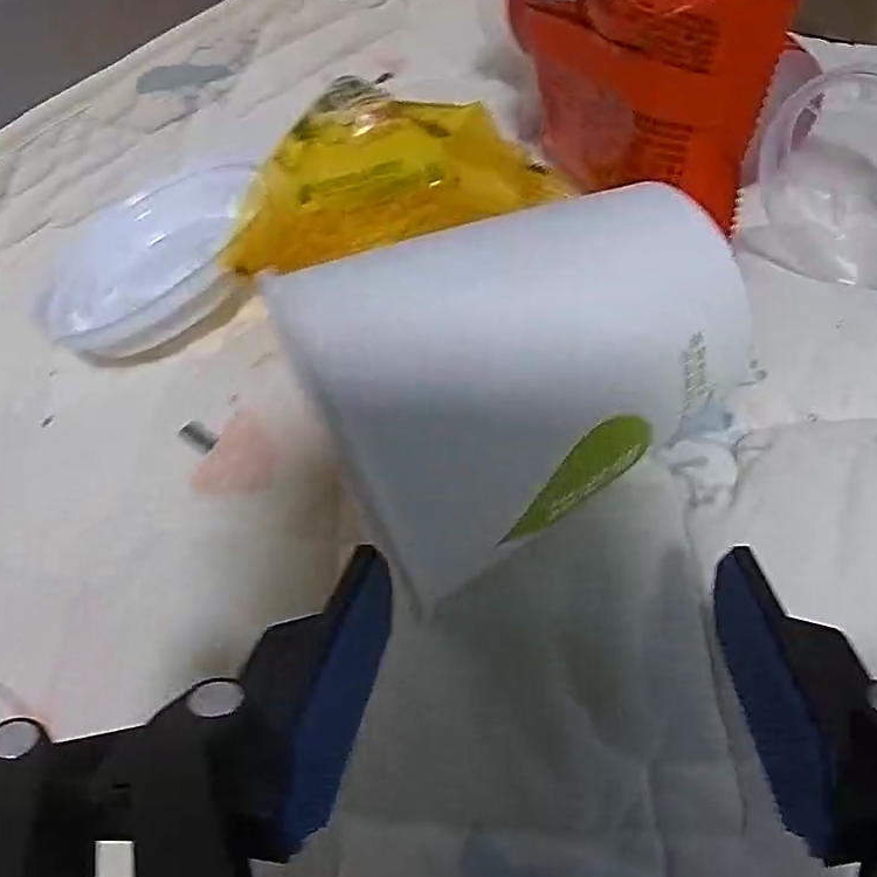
If a depth map placed the yellow wrapper at the distance where the cup really is, would the mapped distance for the yellow wrapper be too high or too low?
Too low.
If you slide a card upward over the picture from the bottom, which of the yellow wrapper or the cup disappears later?
The yellow wrapper.
